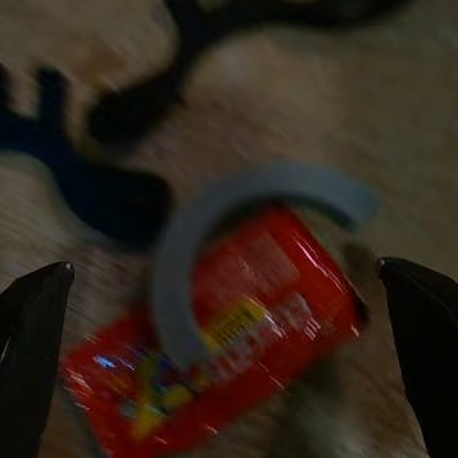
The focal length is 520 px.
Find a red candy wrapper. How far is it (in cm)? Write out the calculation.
Pixel: (277, 305)
Endpoints: (92, 425), (332, 258)
Size in the image = √((332 - 92)² + (425 - 258)²) = 292 px
Real size ≈ 6.1 cm
Distance from the camera = focal length · real size / size in the image = 520 · 6.1 / 292 = 10.9 cm
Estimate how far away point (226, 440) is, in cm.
11.3
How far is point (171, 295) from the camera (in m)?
0.110
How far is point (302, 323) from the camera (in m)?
0.106
